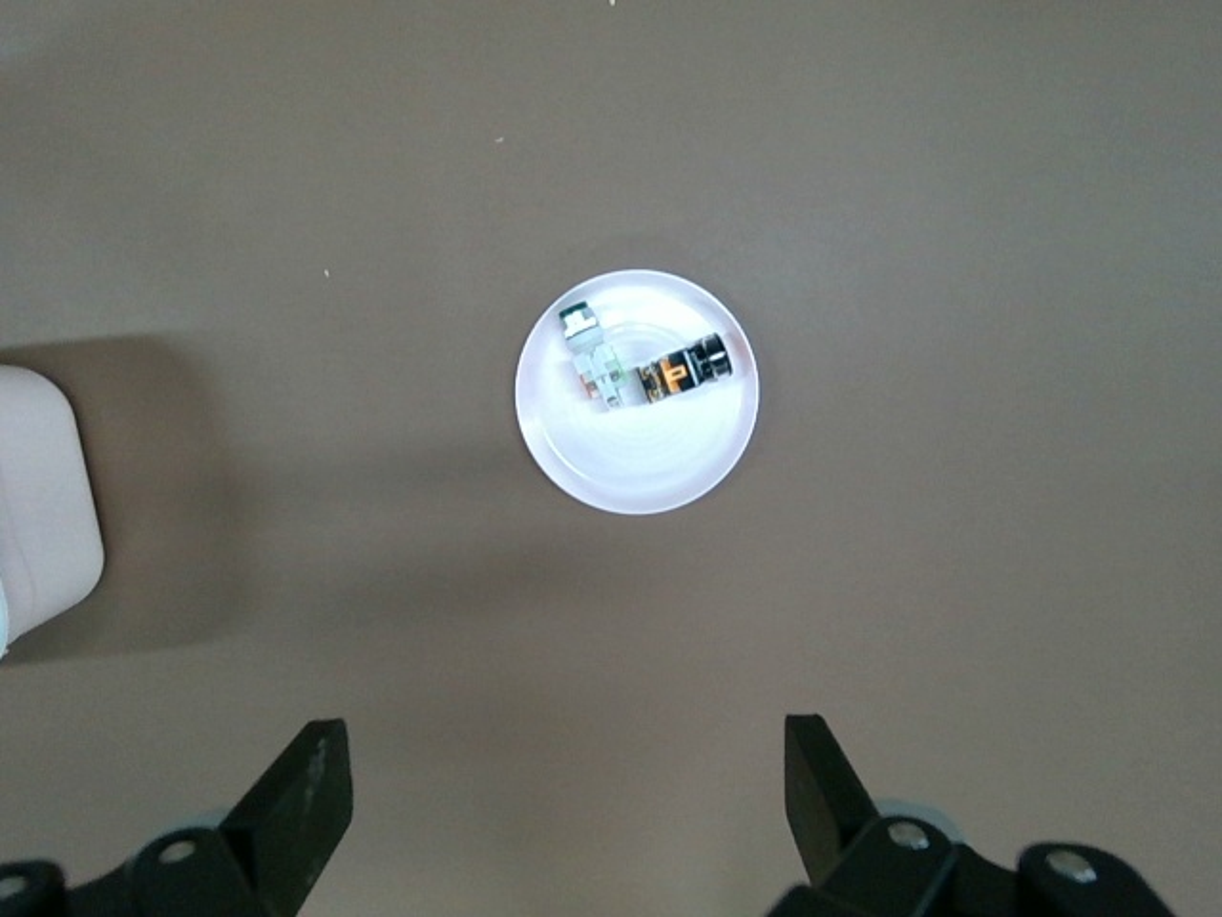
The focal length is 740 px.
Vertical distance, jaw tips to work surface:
42.4 centimetres
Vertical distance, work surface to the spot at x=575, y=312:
2.8 centimetres
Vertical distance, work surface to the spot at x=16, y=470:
9.1 centimetres
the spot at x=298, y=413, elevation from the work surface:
0.0 centimetres
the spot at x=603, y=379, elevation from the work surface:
3.7 centimetres
